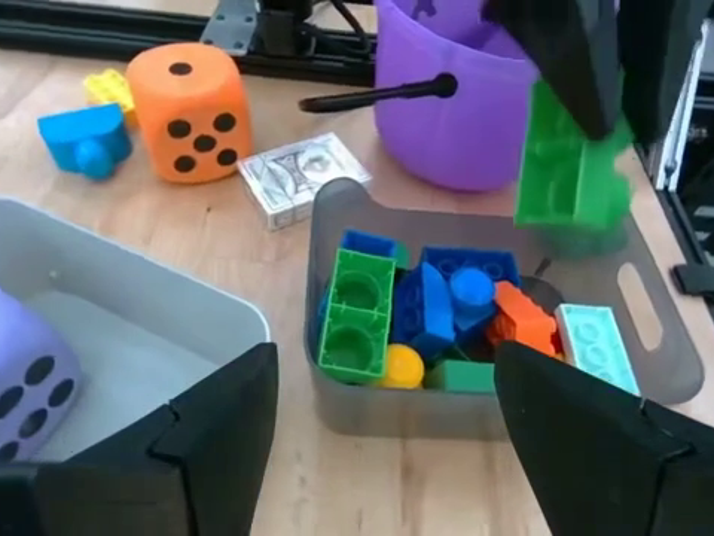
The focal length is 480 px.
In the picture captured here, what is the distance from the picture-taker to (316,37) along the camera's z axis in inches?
19.50

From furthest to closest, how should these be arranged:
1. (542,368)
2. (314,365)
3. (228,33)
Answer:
(228,33)
(314,365)
(542,368)

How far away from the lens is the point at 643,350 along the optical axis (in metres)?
0.276

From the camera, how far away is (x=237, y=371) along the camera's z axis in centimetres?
8.7

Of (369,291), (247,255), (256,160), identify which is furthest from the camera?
(256,160)

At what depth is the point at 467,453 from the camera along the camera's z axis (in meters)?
0.282

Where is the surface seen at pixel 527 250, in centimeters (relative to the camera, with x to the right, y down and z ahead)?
(12.3, -1.2, 35.5)

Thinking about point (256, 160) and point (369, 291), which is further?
point (256, 160)

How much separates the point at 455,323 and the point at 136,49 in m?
0.422

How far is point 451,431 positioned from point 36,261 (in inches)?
10.63

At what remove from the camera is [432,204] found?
0.403 m

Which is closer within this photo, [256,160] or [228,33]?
[256,160]

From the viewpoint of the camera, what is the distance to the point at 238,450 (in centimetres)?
7.7

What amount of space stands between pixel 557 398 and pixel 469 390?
145 millimetres

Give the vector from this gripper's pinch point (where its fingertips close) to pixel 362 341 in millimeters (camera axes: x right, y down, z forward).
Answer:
(-3, 16, 127)

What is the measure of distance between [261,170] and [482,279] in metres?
0.198

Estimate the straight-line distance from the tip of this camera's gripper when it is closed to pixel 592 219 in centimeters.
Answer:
11.6

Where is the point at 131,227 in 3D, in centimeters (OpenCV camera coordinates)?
(-17.1, -3.1, 35.8)

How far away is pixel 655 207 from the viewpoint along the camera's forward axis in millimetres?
432

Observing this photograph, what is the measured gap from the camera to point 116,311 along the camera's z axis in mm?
306

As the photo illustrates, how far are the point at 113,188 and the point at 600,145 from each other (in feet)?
1.147

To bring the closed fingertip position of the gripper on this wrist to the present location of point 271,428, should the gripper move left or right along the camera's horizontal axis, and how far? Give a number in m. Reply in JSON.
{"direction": "left", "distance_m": 0.023}

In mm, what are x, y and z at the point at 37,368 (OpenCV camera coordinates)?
(-156, 49, 228)

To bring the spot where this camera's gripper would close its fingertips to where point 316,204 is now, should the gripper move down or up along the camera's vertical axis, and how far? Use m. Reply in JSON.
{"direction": "up", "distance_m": 0.057}

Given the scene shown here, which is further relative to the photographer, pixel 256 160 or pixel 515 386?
pixel 256 160

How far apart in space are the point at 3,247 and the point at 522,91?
0.331 m

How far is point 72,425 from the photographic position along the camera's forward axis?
0.873 feet
